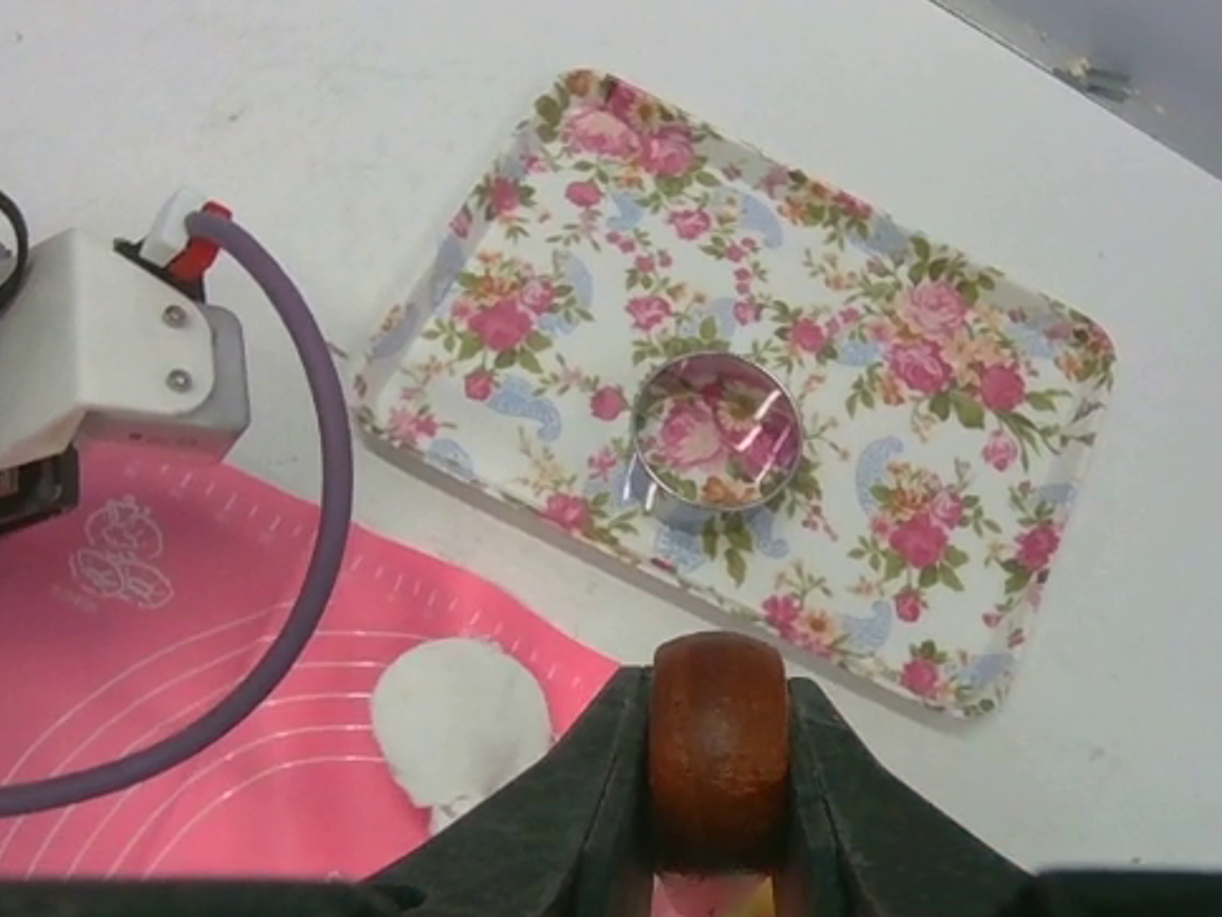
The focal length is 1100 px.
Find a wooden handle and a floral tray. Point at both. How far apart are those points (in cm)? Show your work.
Wooden handle: at (715, 743), depth ≈ 11.2 cm
Floral tray: at (642, 246), depth ≈ 49.9 cm
Gap in the image plane ≈ 16.6 cm
Depth gap = 49.9 - 11.2 = 38.7 cm
Straight-line distance = sqrt(gap in the image plane^2 + depth gap^2) = sqrt(16.6^2 + 38.7^2) = 42.1 cm
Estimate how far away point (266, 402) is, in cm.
44.1
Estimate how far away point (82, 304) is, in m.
0.282
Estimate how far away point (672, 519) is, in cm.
45.9
